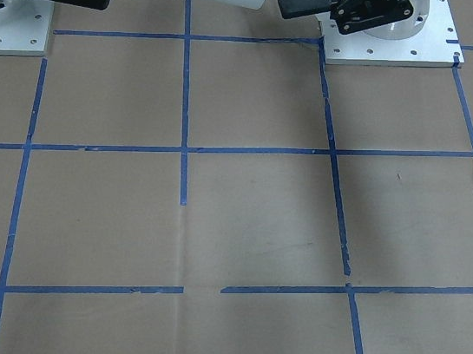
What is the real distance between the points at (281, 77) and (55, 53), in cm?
39.6
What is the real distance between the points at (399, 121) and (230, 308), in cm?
44.2
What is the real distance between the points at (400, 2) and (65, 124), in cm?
65.5
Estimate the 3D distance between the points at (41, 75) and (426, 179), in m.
0.67
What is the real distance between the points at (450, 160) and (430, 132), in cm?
6.1
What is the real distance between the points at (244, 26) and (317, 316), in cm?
55.7
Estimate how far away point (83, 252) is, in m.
0.87
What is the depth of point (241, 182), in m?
0.94
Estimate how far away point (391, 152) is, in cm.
98.7
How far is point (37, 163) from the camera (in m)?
0.95
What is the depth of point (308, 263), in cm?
87.9
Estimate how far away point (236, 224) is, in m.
0.91
